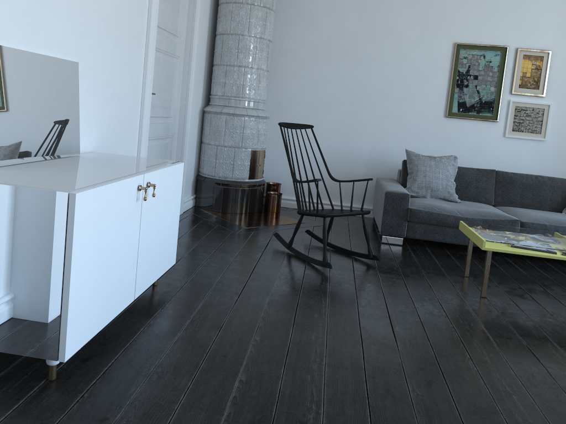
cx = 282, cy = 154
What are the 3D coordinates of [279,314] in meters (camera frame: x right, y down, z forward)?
(-0.02, 0.87, 2.62)

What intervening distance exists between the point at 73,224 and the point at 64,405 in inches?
24.6

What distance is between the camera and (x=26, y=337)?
174 centimetres

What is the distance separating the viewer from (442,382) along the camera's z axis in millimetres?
2093

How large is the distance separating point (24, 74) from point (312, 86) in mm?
3669

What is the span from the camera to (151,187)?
7.84 feet

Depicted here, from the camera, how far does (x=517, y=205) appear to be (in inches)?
194

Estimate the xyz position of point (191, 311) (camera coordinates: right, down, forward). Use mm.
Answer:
(-479, 824, 2551)

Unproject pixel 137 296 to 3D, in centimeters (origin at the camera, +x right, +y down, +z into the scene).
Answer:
(-71, 69, 236)

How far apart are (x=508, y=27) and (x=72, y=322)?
5108 millimetres

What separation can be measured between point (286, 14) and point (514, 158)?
9.75 ft

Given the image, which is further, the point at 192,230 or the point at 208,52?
the point at 208,52

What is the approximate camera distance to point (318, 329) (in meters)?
2.49

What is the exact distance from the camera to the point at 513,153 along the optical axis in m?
5.32

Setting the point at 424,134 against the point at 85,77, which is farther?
the point at 424,134

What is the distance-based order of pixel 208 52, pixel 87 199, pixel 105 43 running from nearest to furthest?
pixel 87 199 → pixel 105 43 → pixel 208 52

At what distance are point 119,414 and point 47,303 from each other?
1.50 feet

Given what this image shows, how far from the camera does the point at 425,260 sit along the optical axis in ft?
13.1

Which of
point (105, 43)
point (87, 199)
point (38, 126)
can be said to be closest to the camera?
point (87, 199)

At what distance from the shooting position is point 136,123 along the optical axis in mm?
3500

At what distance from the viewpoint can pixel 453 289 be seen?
3.34 metres

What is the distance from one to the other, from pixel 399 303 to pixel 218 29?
3353mm

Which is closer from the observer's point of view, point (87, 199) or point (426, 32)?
point (87, 199)
